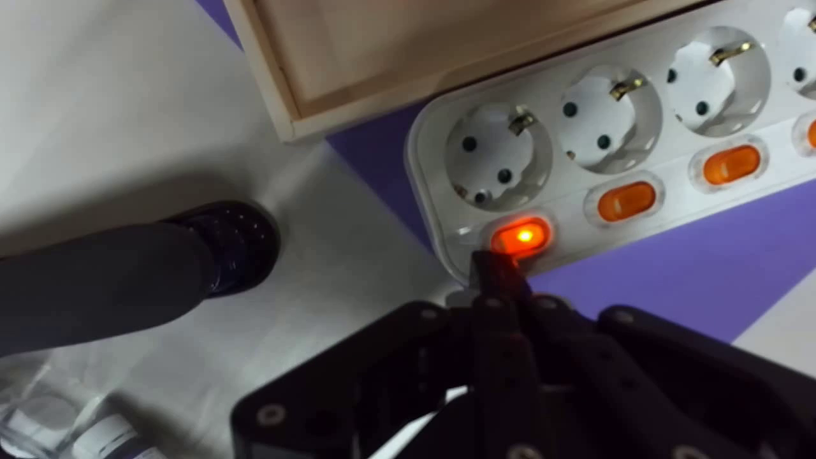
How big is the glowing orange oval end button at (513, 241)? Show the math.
Physical size ≈ 2.3 cm
Edges: (492, 248), (551, 230)
Apparent size = sqrt((551 - 492)^2 + (248 - 230)^2) = 62 px
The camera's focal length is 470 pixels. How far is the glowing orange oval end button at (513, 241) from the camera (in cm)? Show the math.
Distance = focal length * physical size / apparent size = 470 * 2.3 / 62 = 17.4 cm
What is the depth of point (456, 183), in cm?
18.3
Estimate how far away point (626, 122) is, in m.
0.183
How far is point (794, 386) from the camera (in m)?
0.096
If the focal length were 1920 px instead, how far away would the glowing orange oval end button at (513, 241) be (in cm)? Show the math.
Distance = focal length * physical size / apparent size = 1920 * 2.3 / 62 = 71.2 cm
